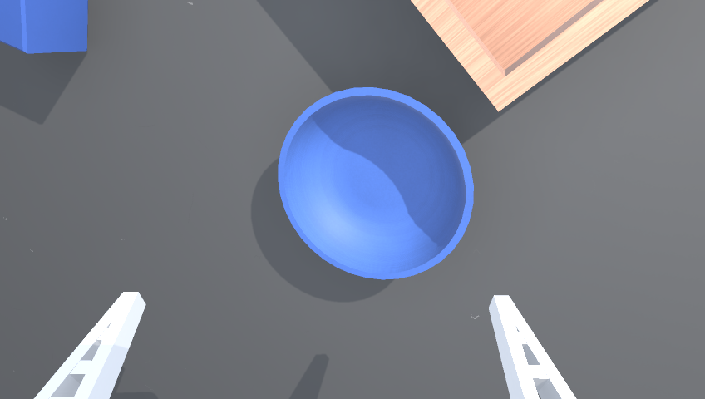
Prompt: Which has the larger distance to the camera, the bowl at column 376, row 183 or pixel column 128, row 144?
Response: Pixel column 128, row 144 lies farther out.

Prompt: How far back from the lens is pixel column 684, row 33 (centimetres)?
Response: 14.4 centimetres, roughly.

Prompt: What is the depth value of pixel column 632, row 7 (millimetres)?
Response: Pixel column 632, row 7 sits about 121 millimetres away.

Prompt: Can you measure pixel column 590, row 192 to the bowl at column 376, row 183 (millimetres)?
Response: Straight line: 90 millimetres.

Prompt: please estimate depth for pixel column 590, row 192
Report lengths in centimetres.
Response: The camera is 17.1 centimetres from pixel column 590, row 192.

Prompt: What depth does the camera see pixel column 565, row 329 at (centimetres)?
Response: Around 19.6 centimetres.

